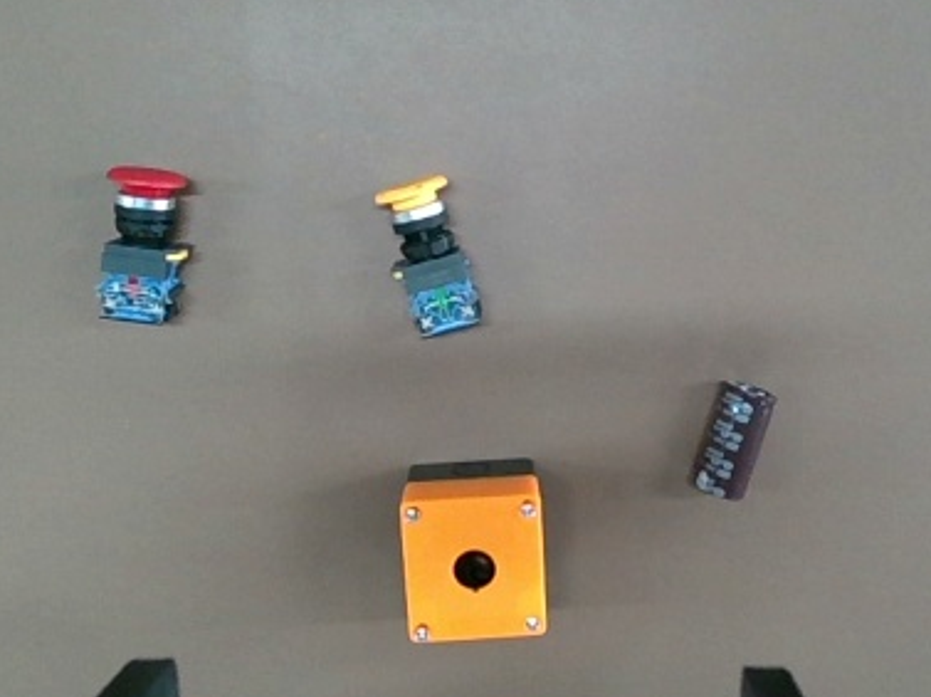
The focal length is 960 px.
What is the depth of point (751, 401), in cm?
52.9
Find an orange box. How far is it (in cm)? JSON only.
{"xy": [467, 512], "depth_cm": 49.0}
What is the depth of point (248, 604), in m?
0.558
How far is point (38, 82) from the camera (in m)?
0.495
